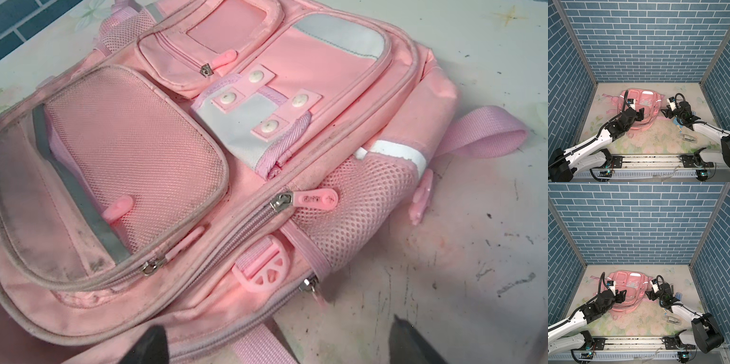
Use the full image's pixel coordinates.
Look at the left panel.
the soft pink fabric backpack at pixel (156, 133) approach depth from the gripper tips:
17.6 cm
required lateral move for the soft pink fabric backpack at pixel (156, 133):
left
